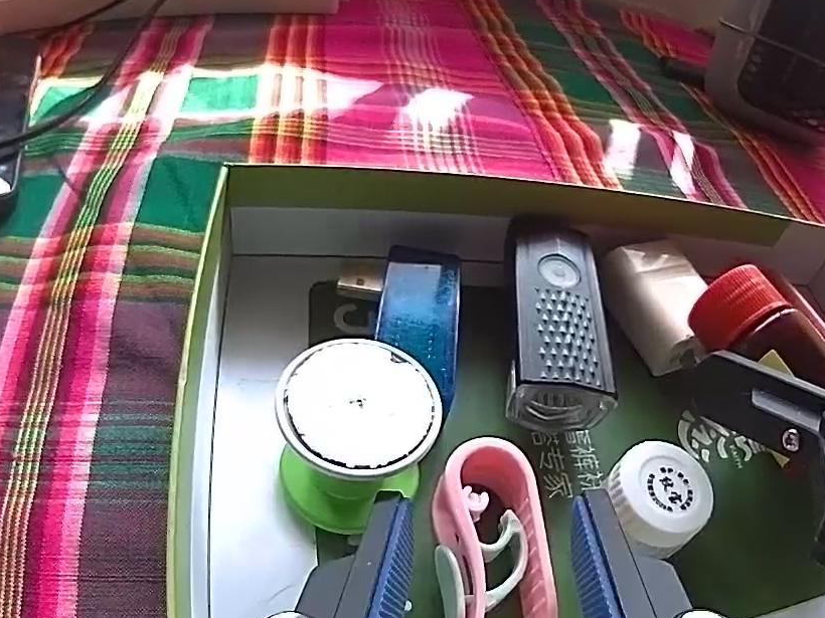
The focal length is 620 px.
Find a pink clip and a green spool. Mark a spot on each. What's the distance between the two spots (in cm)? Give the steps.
Pink clip: pixel (485, 462), depth ≈ 14.1 cm
Green spool: pixel (356, 403), depth ≈ 12.4 cm
Difference across the image ≈ 3.0 cm
Depth difference = 14.1 - 12.4 = 1.7 cm
Distance = √(difference across the image² + depth difference²) = √(3.0² + 1.7²) = 3.4 cm
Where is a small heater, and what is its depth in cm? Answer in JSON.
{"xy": [809, 26], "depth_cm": 31.1}
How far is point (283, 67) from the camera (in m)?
0.268
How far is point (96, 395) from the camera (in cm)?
14.3
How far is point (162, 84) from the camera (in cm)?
24.2
